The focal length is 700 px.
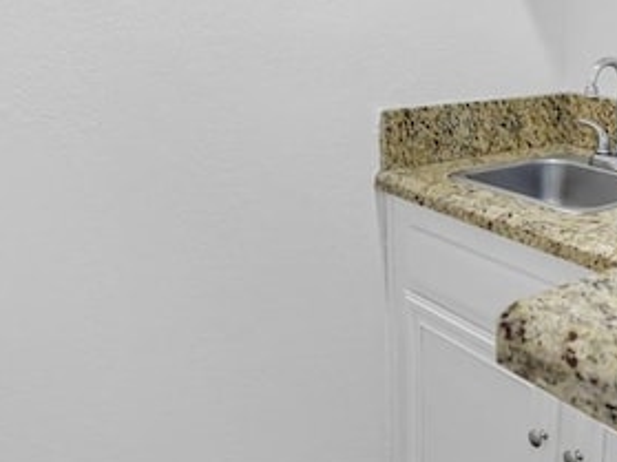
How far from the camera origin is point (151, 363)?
142 cm

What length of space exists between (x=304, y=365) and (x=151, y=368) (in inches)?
12.5

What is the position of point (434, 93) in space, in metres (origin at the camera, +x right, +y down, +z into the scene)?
(0.29, -0.31, 1.55)

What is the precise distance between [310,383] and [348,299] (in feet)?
0.64

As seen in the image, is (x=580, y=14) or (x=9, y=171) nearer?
(x=9, y=171)

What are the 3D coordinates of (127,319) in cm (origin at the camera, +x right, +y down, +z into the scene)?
(-32, 15, 138)

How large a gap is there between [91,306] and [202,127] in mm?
368

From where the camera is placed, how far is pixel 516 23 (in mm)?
1612

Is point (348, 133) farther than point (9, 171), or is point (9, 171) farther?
point (348, 133)

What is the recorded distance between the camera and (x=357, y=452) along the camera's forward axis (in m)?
1.67

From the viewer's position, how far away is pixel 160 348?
1.42 m

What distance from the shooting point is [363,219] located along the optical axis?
60.7 inches

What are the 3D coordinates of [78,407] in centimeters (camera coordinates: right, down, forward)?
(-39, 30, 138)

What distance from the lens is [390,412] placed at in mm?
1679

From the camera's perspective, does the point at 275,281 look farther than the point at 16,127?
Yes

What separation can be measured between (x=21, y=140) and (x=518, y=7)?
3.65ft

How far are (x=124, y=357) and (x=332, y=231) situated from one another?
1.50 feet

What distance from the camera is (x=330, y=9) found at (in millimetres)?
1386

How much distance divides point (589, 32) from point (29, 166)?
128 cm

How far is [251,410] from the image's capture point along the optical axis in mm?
1529

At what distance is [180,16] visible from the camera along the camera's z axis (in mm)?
1272
